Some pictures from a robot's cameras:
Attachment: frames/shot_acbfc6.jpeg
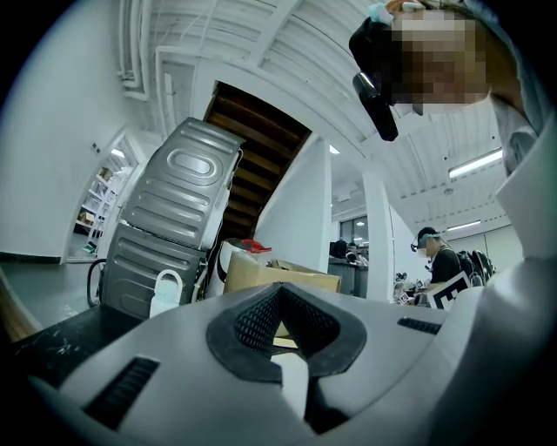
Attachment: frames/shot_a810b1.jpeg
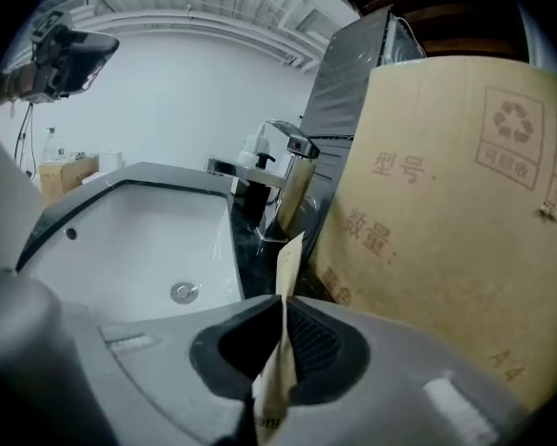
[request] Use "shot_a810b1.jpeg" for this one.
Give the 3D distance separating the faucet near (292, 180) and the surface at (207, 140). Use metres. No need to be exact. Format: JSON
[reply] {"answer_m": 2.3}
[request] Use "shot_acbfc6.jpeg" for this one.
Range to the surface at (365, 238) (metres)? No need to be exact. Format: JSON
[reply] {"answer_m": 5.4}
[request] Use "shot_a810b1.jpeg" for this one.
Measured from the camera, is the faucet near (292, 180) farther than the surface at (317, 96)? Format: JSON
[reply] {"answer": false}
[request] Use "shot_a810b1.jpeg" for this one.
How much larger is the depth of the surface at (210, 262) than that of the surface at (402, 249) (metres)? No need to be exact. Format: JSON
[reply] {"answer_m": 0.1}
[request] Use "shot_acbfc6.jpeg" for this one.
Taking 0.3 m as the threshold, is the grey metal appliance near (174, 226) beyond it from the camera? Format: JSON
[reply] {"answer": true}
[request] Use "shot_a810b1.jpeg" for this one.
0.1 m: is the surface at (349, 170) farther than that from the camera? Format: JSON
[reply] {"answer": true}
